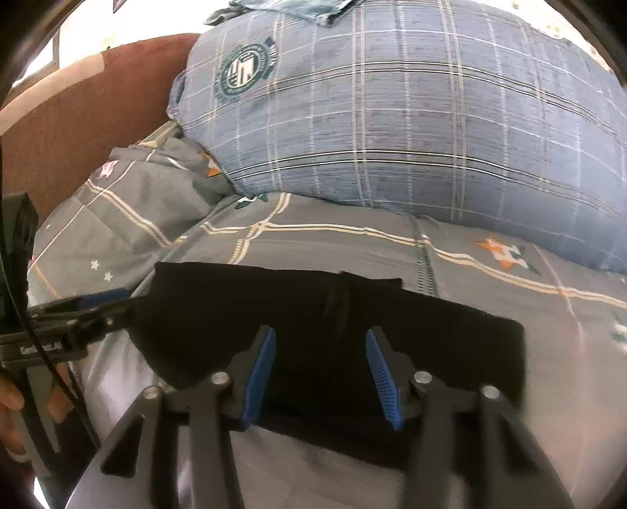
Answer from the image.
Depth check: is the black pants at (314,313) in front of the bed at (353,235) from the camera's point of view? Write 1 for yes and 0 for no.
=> 1
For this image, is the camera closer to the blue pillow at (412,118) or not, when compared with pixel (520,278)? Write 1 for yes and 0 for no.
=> 0
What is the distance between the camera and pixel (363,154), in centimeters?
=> Pixel (363,154) lies at roughly 34.4 cm from the camera.
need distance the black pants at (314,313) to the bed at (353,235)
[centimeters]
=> The distance of the black pants at (314,313) from the bed at (353,235) is about 15.2 cm.
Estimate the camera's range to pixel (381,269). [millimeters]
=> Seen from the camera, pixel (381,269) lies at a depth of 257 mm.
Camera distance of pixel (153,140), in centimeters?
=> The camera is separated from pixel (153,140) by 40.3 cm.
